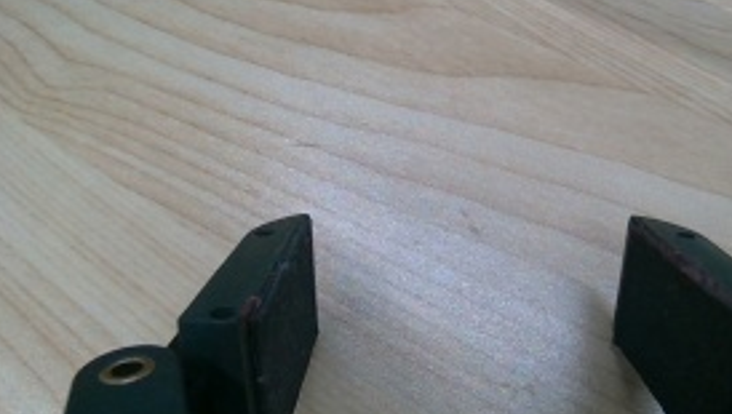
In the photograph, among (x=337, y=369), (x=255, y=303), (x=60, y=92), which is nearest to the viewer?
(x=255, y=303)

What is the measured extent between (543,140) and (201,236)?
0.079 m

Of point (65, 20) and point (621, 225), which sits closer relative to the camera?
point (621, 225)

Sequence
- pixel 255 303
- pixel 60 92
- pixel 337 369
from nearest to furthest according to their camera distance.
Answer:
pixel 255 303 → pixel 337 369 → pixel 60 92

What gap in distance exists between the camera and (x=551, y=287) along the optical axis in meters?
0.114

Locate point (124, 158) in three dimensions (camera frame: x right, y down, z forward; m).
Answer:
(-0.055, -0.011, 0.140)

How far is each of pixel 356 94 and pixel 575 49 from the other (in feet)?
0.185

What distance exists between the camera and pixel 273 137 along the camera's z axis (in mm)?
140

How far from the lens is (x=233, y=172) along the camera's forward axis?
13.6cm

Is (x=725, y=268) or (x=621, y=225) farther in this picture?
(x=621, y=225)

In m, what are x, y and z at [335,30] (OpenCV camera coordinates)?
(-0.008, -0.046, 0.156)

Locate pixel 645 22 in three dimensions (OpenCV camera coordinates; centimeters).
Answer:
(7.3, -4.8, 14.7)

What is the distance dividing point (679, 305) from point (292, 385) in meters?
0.055

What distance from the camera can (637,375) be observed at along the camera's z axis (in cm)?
10.3

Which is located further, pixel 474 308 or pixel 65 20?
pixel 65 20

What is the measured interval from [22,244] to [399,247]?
3.18 inches

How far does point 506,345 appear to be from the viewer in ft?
0.356

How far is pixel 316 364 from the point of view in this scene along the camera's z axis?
0.363 feet

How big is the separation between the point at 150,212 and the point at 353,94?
54mm

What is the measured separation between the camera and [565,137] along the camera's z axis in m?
0.132

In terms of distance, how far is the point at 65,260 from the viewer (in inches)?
5.03

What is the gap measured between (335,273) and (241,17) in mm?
80

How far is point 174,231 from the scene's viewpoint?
0.129 m
